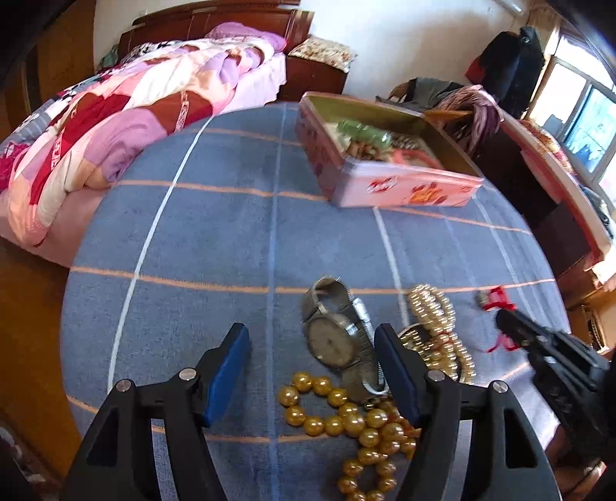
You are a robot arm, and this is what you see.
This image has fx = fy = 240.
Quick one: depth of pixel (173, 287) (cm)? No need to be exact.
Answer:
13 centimetres
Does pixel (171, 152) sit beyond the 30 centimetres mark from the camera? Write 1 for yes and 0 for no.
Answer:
0
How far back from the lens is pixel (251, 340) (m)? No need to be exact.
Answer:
0.13 metres
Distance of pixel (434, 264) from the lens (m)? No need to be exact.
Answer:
0.19 metres
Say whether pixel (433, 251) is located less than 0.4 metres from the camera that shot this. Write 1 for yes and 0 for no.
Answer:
1
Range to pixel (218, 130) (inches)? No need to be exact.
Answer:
9 inches
